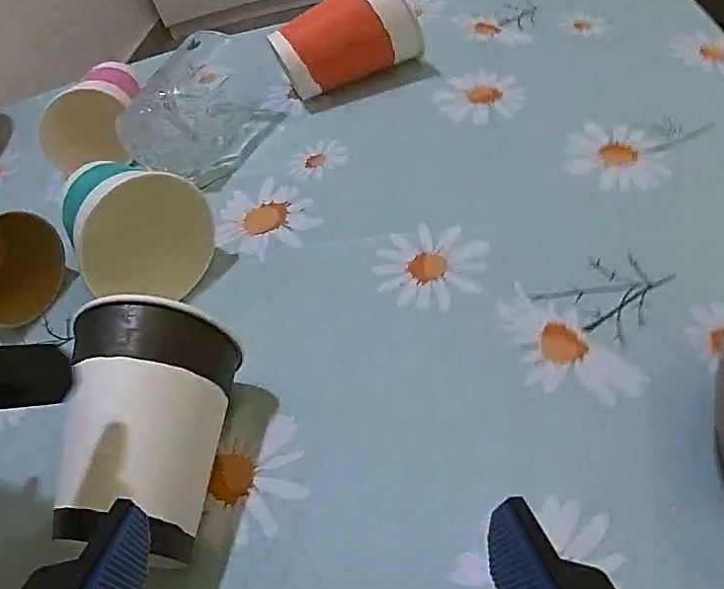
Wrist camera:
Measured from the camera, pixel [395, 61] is 16 inches away.
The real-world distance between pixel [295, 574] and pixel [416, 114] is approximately 11 inches.
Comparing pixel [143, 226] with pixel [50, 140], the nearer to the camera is pixel [143, 226].
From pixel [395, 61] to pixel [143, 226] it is 9 inches.
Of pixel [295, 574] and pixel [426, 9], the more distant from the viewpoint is pixel [426, 9].
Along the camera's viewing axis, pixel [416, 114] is 15 inches out.
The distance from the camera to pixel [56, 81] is 47 inches.
